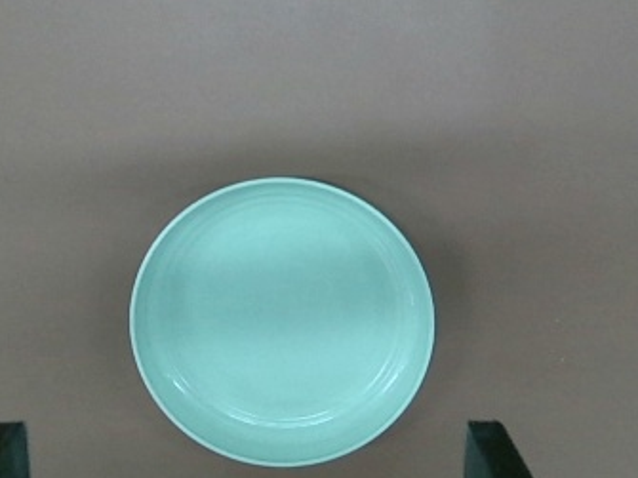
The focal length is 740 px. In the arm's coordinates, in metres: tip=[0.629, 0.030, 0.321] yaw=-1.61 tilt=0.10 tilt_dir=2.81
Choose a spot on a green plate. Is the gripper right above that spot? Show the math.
Green plate: pixel (282, 311)
Where the gripper would land: (293, 162)
Error right in the picture ≈ -0.010 m
Error up in the picture ≈ -0.100 m
Picture right, in the arm's axes = (cos(yaw), sin(yaw)) = (cos(-1.61), sin(-1.61)) = (-0.039, -0.999)
Picture up, in the arm's axes = (-sin(yaw), cos(yaw)) = (0.999, -0.039)
Move = error right · picture right + error up · picture up = -0.010 · (-0.039, -0.999) + (-0.100) · (0.999, -0.039) = (-0.100, 0.014) m
New position = tip + move = (0.629, 0.030) + (-0.100, 0.014) = (0.529, 0.044) m
Length of the move = √((-0.100)² + 0.014²) = 0.101 m
Lined up (within 0.02 m)? 0.101 ≥ 0.02, so no
